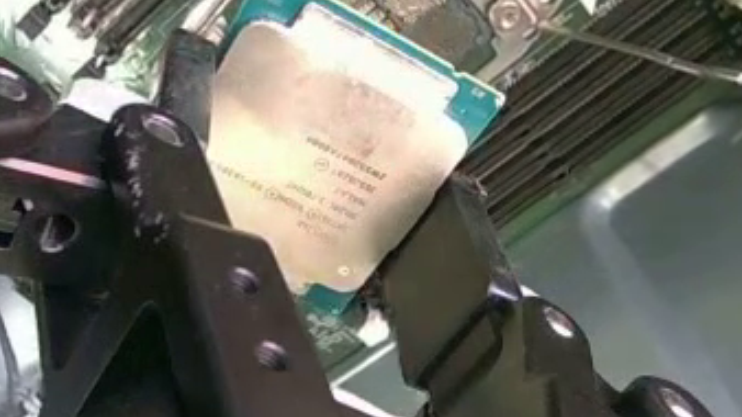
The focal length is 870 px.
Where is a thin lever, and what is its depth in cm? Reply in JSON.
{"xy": [644, 51], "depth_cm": 25.9}
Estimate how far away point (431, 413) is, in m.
0.125
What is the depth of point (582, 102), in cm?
26.9
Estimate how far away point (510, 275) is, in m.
0.129
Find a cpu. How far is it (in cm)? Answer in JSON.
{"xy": [336, 141], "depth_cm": 14.2}
